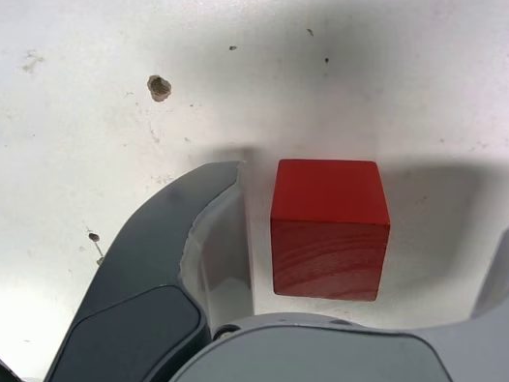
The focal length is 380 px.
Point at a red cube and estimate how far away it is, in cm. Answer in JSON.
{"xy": [331, 220], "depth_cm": 12.1}
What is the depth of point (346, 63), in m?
0.131
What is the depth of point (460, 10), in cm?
11.6
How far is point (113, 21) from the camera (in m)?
0.136
